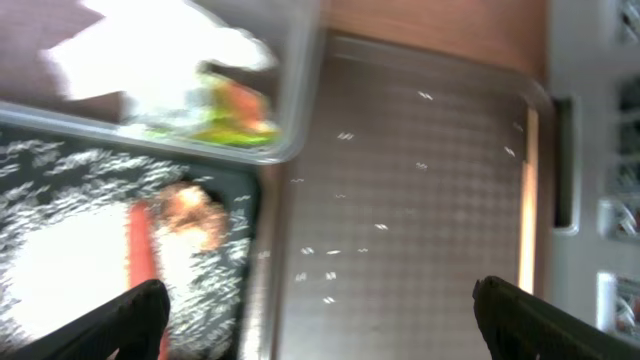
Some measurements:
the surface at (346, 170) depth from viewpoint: 12.3 inches
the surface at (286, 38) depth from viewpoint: 12.0 inches
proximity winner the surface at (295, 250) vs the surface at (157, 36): the surface at (157, 36)
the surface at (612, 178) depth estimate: 12.3 inches
